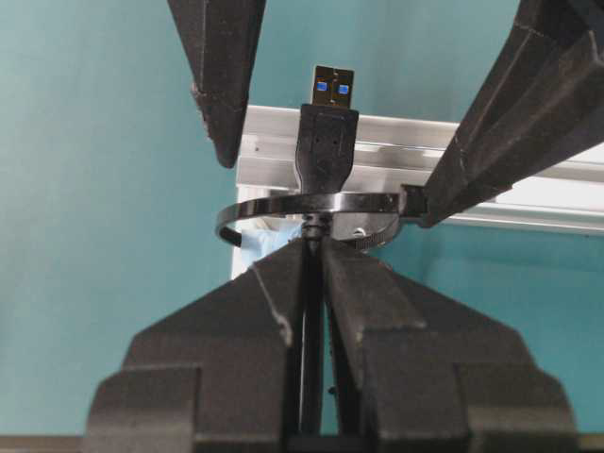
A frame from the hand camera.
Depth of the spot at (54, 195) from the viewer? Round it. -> The spot at (54, 195) lies at roughly 23 cm from the camera.
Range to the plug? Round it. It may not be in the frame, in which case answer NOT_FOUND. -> In camera coordinates, the plug has a depth of 16 cm.
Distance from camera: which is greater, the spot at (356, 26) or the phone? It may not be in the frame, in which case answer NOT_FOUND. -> NOT_FOUND
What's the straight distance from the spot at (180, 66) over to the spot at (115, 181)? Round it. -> The actual distance between the spot at (180, 66) and the spot at (115, 181) is close to 5 cm.
